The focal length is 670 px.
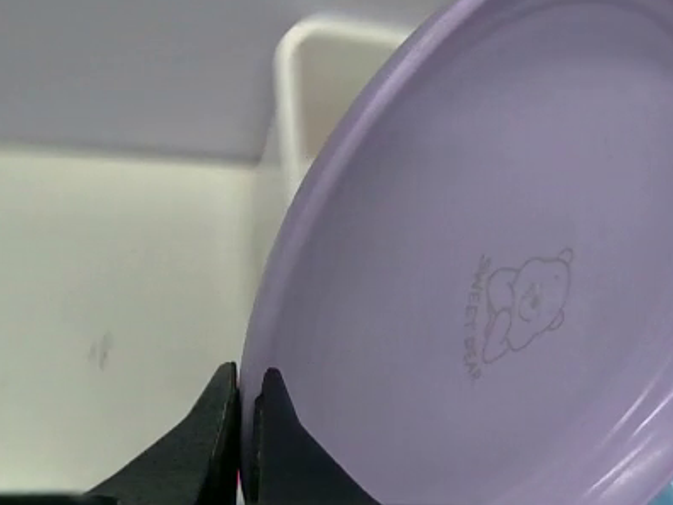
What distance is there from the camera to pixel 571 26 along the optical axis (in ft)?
0.52

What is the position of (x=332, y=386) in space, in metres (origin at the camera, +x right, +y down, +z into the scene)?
(-0.001, 0.033, 0.162)

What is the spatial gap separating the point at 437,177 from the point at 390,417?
0.07 m

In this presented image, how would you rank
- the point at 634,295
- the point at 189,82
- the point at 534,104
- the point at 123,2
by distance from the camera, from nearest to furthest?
1. the point at 534,104
2. the point at 634,295
3. the point at 123,2
4. the point at 189,82

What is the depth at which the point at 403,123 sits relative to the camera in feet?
0.48

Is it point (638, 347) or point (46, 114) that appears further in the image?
point (46, 114)

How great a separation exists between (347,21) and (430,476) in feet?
1.20

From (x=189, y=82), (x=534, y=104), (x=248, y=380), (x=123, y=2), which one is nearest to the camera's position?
(x=248, y=380)

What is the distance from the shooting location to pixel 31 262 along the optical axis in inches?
19.19

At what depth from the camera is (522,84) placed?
0.16 metres

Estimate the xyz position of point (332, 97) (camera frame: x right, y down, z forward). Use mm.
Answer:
(-5, -122, 541)

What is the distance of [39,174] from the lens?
0.52 m

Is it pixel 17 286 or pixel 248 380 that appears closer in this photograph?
pixel 248 380

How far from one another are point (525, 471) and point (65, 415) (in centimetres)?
34.6

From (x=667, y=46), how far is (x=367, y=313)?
102 millimetres

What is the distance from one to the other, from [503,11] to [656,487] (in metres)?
0.17

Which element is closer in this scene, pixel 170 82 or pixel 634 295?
pixel 634 295

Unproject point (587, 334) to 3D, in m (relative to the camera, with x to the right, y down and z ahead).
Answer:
(0.078, 0.026, 0.214)

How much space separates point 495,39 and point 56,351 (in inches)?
16.31

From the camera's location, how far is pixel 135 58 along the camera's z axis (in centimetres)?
47.9

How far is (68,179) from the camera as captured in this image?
527mm

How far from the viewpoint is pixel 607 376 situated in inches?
8.92

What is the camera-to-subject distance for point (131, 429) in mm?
464
